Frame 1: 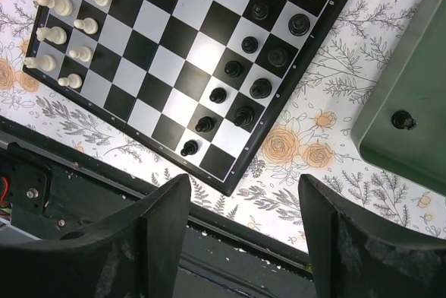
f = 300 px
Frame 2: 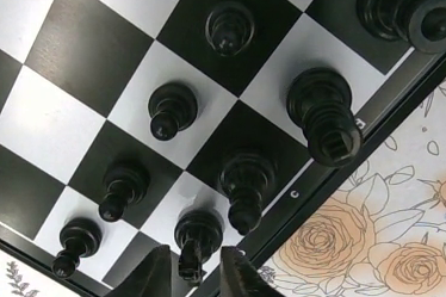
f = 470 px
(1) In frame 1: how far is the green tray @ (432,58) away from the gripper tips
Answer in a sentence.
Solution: Measured at the fingertips, my distance to the green tray @ (432,58) is 235 mm.
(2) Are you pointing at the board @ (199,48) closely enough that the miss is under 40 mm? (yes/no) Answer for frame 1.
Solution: No
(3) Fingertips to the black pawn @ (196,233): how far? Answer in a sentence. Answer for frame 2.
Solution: The separation between the fingertips and the black pawn @ (196,233) measures 18 mm.
